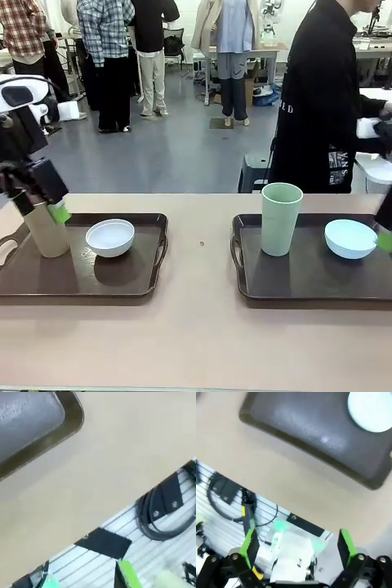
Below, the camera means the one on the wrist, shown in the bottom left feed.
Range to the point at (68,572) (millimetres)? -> Approximately 593mm
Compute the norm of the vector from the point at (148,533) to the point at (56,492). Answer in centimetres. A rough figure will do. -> Approximately 34cm
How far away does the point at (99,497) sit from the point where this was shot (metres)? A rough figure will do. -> Approximately 0.42m
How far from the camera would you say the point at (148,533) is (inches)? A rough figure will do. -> Approximately 26in
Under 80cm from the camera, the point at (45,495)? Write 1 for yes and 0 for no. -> 1
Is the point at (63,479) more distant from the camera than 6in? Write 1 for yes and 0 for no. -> 1
